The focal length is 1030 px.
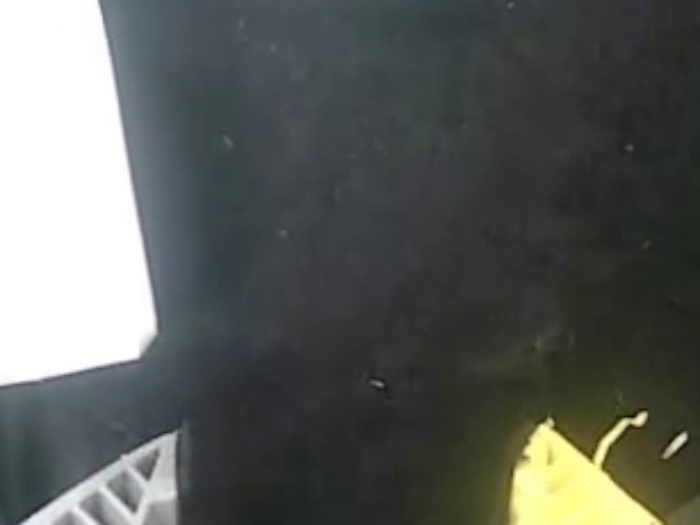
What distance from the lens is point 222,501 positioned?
132 mm

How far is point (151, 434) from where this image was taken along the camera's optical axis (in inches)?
5.18

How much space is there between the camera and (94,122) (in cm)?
10.5

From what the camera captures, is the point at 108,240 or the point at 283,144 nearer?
the point at 108,240

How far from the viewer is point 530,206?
134 millimetres

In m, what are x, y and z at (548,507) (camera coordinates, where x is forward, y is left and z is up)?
(0.110, -0.021, -0.026)

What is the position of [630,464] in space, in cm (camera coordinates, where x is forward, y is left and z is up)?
(13.4, -3.6, -2.6)

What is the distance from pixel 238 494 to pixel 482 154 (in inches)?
2.11

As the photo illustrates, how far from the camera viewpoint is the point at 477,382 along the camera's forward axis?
13.4cm

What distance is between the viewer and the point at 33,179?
10.4 centimetres

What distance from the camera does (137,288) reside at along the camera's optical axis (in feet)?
0.35

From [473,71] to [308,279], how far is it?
33mm

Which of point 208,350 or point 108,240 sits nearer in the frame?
point 108,240

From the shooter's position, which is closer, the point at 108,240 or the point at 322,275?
the point at 108,240

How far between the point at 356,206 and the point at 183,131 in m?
0.02

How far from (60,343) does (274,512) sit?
4.2cm

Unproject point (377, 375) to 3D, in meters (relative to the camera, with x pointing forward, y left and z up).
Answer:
(0.133, -0.004, -0.015)

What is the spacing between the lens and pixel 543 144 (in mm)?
134

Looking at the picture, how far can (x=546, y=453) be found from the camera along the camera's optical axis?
0.387 feet

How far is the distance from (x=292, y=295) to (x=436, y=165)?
0.081 feet

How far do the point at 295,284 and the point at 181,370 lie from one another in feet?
0.06
